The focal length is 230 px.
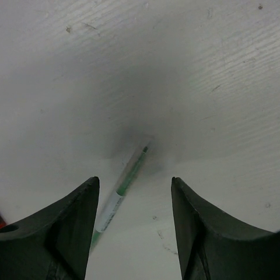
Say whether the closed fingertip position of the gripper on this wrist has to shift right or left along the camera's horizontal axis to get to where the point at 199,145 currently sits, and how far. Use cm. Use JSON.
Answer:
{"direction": "right", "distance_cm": 4.2}

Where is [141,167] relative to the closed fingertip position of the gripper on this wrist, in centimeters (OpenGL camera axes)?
(0.2, 0.6, -2.0)

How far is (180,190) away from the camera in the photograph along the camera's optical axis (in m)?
0.114

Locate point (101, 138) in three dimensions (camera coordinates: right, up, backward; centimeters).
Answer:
(-2.7, 0.1, -15.9)

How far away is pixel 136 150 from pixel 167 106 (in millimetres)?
40

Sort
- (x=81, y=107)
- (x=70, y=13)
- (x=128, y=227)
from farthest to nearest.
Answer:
(x=128, y=227)
(x=81, y=107)
(x=70, y=13)

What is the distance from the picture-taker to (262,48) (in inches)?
4.76

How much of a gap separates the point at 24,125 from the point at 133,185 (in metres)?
0.089

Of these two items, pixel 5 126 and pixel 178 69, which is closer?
pixel 178 69

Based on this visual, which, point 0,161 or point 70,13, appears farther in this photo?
point 0,161

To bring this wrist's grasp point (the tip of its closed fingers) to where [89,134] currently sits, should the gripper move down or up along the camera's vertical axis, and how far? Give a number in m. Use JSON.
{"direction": "up", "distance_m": 0.029}

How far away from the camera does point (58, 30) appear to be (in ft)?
0.414

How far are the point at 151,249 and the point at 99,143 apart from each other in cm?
12.4

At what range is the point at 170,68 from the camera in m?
0.131

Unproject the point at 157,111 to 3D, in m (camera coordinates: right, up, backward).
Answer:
(0.011, 0.018, -0.145)

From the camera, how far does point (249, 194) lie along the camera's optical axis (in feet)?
0.569

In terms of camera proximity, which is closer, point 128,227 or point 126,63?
point 126,63

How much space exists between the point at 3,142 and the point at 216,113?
0.493ft

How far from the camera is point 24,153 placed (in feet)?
0.558

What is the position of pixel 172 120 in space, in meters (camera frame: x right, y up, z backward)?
(0.022, 0.013, -0.147)

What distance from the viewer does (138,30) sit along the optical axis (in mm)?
123

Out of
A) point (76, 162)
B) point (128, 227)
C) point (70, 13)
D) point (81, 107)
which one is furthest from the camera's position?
point (128, 227)

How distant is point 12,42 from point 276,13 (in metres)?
0.144

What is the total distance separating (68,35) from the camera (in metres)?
0.127

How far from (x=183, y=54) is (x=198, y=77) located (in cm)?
1.6

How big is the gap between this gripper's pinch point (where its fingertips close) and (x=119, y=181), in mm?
33

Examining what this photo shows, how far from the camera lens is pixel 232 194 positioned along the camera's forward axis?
0.573 ft
